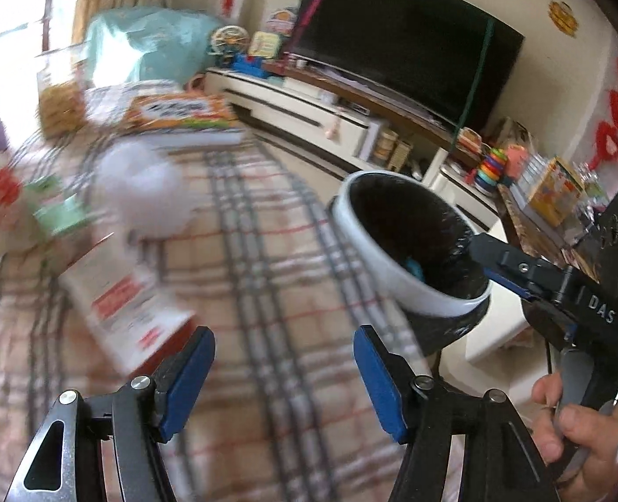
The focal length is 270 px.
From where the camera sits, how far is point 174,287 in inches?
6.65

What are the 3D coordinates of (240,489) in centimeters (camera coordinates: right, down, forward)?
(-3.2, 12.7, 9.8)

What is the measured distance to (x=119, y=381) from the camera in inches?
4.50

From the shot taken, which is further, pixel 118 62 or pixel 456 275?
pixel 118 62

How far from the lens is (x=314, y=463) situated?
0.390ft

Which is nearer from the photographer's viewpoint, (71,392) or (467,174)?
(71,392)

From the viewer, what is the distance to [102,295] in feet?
0.386

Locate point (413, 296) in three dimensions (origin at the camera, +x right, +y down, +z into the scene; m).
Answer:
(0.087, 0.036, 0.210)

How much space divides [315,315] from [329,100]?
4.602 feet

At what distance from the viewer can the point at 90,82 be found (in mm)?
1237

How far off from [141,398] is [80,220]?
131mm

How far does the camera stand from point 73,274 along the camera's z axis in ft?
0.383

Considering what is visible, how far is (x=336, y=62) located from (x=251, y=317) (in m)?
1.581

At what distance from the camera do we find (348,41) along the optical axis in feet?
3.803

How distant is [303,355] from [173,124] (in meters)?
0.307

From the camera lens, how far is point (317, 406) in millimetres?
142

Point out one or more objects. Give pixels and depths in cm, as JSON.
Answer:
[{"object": "plaid desk", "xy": [295, 411], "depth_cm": 13.6}, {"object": "book", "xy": [181, 113], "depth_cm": 31.3}]

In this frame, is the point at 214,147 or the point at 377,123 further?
the point at 377,123
